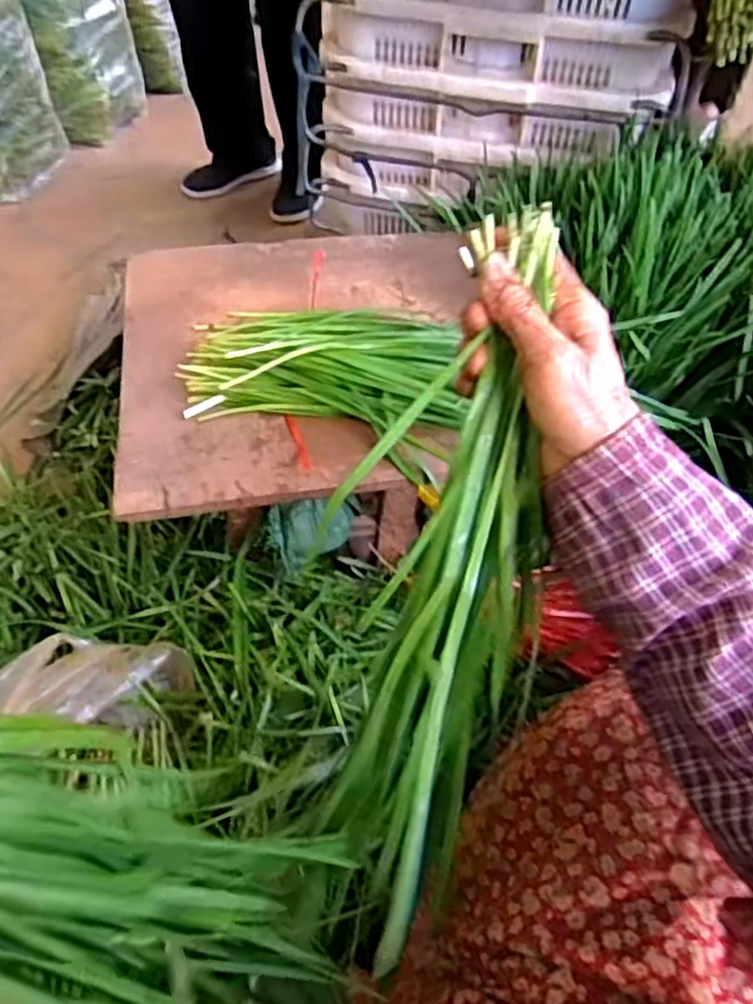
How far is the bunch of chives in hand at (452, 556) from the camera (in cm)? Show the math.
Edge pixels: (549, 208), (379, 977)
True span ~ 40.1 cm
Apparent span = sqrt((549 - 379)**2 + (977 - 208)**2) = 788 px
Focal length ~ 700 px
Depth = focal length * true span / apparent span = 700 * 40.1 / 788 = 35.6 cm
